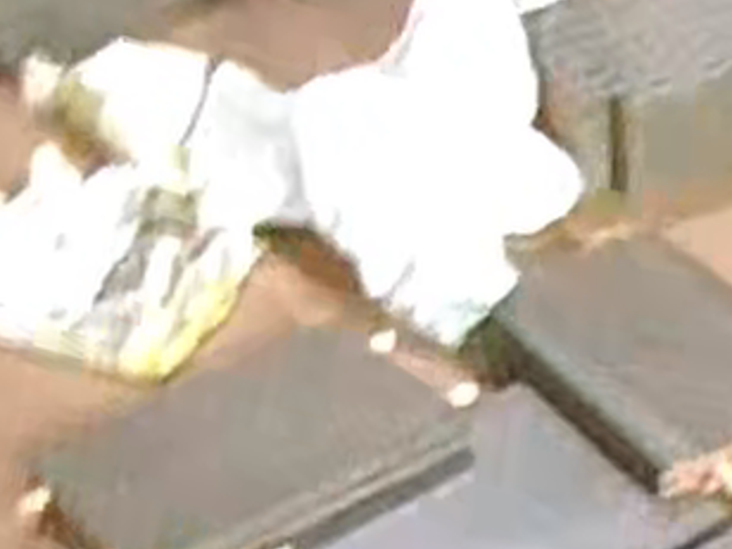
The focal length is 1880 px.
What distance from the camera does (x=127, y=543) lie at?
29.50 inches

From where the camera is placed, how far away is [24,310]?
927 mm

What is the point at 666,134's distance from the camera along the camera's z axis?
0.959 meters

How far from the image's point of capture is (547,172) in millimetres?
942

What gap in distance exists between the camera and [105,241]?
3.116 ft

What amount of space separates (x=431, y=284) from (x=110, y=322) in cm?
15.3

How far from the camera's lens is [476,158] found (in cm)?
93.1

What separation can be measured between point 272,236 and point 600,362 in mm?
172

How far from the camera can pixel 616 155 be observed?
95.3 centimetres

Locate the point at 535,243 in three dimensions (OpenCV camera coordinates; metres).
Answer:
(0.084, -0.015, 0.932)

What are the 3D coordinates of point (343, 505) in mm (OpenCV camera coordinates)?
(-9, 92, 766)

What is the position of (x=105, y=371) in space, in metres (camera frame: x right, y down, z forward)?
(-0.118, 0.044, 0.867)

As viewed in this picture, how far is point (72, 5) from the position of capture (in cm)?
119.3

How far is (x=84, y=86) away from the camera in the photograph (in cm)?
106.3
